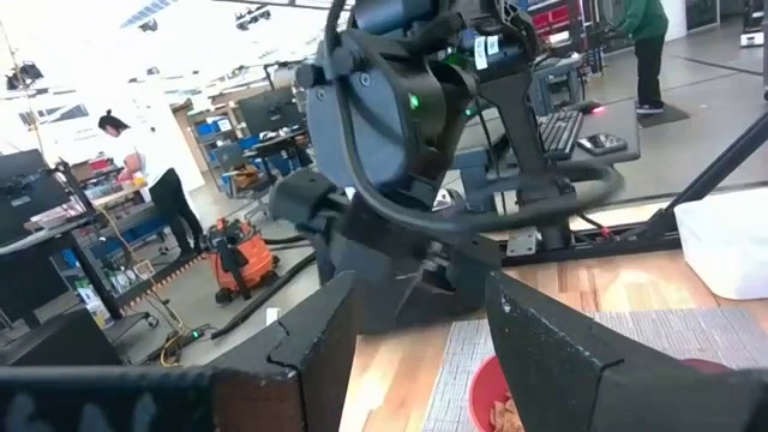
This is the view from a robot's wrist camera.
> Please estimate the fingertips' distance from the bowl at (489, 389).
33.8cm
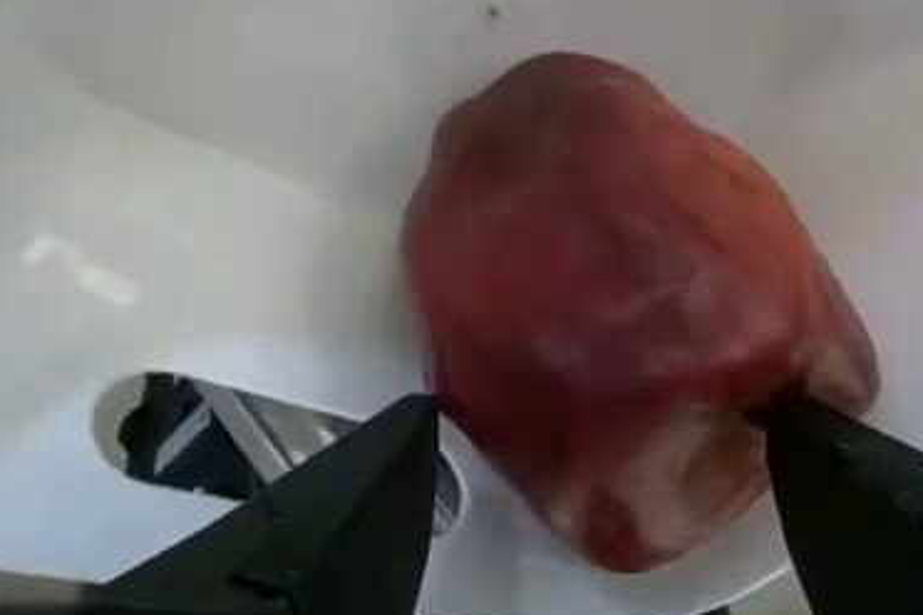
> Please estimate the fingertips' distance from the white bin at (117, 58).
10.5cm
